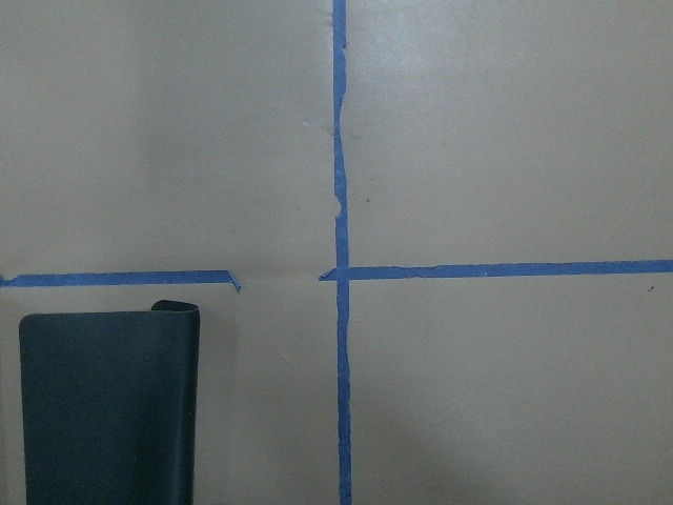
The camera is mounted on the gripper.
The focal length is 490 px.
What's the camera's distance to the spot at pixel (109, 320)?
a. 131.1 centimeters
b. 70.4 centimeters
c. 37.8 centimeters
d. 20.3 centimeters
c
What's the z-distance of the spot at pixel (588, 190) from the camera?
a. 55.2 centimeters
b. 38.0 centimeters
b
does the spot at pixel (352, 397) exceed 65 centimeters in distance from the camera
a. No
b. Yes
a
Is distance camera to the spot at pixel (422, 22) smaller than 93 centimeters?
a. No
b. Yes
b
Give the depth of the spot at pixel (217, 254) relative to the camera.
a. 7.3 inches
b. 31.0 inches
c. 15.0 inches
c
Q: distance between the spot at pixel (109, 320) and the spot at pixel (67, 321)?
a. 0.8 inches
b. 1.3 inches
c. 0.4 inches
b
